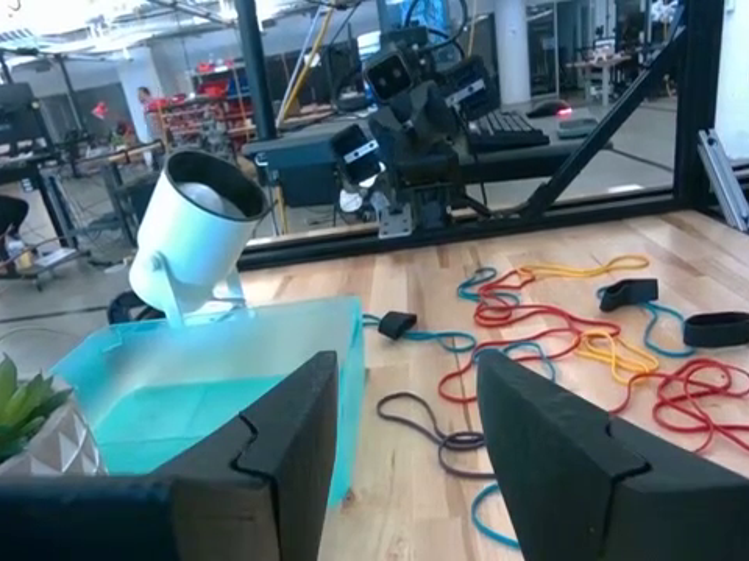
What's the forward offset of the white patterned plant pot at pixel (63,452) from the fingertips along the tool axis, in millimeters? Roughly is fine. 84 millimetres
What up/down adjustment of the end effector, in its own frame, centers it on the mint-green bin at pixel (163,381), in millimeters? Roughly is fine. Down by 150 millimetres
sideways move needed to align with the white patterned plant pot at pixel (63,452), in millimeters? Roughly is fine. Left by 142 millimetres
Advance the TCP 110 millimetres along its approach direction: would it remain short of the mint-green bin at pixel (163,381)? Return a boolean. True
Exercise: find the lateral displacement from the fingertips to the mint-green bin at pixel (163,381). Use millimeters. Roughly is fine. Left by 168 millimetres
